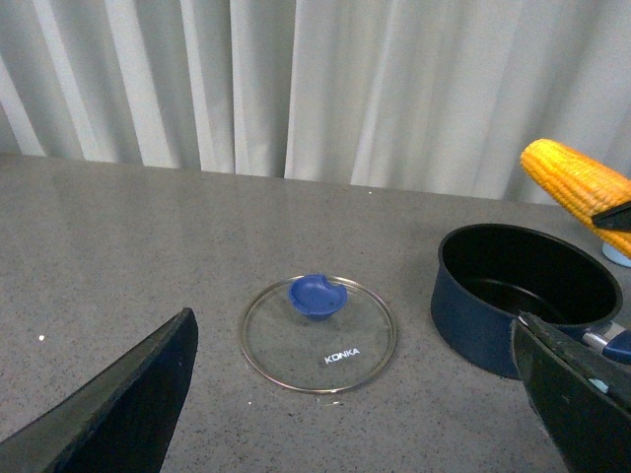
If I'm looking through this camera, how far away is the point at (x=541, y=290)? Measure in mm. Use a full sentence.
The photo places the point at (x=541, y=290) at a depth of 459 millimetres.
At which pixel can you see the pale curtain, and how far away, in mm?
(x=296, y=89), 654 millimetres
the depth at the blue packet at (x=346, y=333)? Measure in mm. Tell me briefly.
I can't see the blue packet here.
